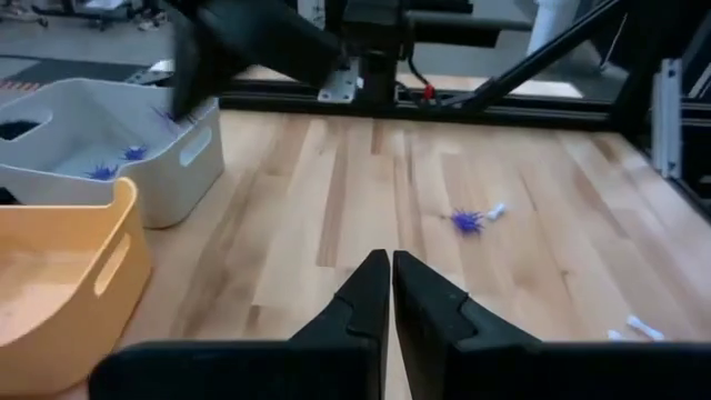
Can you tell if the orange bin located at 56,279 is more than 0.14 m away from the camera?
yep
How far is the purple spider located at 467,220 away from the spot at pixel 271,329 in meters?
Estimated: 0.211 m.
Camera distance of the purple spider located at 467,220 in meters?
Close to 0.360 m.
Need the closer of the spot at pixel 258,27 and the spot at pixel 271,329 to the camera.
The spot at pixel 258,27 is closest.
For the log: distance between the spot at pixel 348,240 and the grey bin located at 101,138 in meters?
~0.340 m
